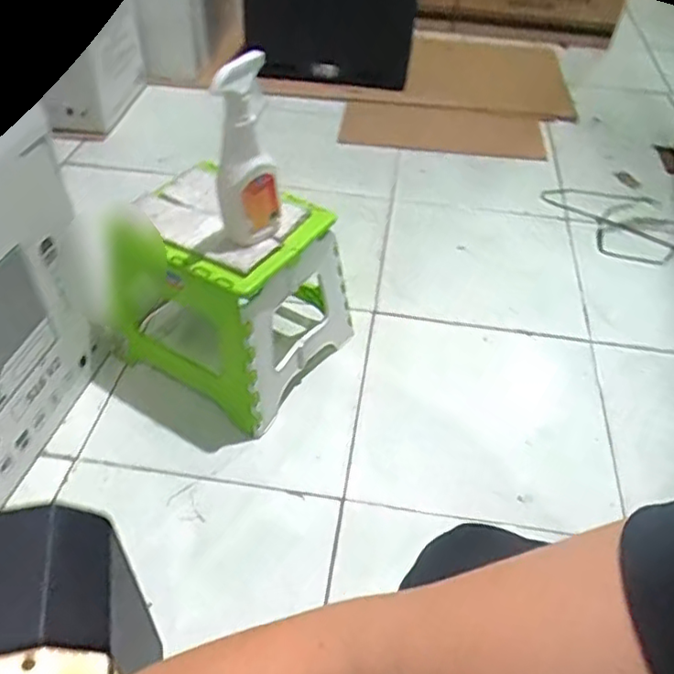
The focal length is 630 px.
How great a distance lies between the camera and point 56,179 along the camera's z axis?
851 millimetres

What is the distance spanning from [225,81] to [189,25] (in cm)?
121.8

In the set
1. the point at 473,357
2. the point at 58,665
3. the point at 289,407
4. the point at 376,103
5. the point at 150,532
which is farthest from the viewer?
the point at 376,103

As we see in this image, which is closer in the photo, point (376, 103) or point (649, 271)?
point (649, 271)

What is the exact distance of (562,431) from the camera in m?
1.02

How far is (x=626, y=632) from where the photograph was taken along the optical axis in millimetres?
181

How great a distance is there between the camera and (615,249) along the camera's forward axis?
4.419 ft

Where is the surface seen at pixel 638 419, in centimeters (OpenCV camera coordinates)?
(50.6, 13.9, 106.4)

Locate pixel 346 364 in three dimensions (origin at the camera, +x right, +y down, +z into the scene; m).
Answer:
(0.016, 0.046, 1.085)

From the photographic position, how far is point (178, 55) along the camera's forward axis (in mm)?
1831

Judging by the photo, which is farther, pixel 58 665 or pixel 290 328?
pixel 290 328

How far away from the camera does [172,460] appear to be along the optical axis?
0.95 metres

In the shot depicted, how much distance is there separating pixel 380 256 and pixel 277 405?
41.4cm

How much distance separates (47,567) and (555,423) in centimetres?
83.4

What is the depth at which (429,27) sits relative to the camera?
215.2 cm

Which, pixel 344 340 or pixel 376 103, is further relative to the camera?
pixel 376 103

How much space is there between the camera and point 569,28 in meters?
1.87

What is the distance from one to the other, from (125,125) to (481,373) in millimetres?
1066

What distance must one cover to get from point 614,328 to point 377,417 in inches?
23.95

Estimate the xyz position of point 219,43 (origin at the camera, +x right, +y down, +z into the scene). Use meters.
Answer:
(-0.330, -0.823, 1.778)

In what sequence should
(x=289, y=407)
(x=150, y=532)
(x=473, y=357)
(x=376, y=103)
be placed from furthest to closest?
(x=376, y=103) > (x=473, y=357) > (x=289, y=407) > (x=150, y=532)

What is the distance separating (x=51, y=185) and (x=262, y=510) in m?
0.53

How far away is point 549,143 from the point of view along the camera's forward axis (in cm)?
159.4
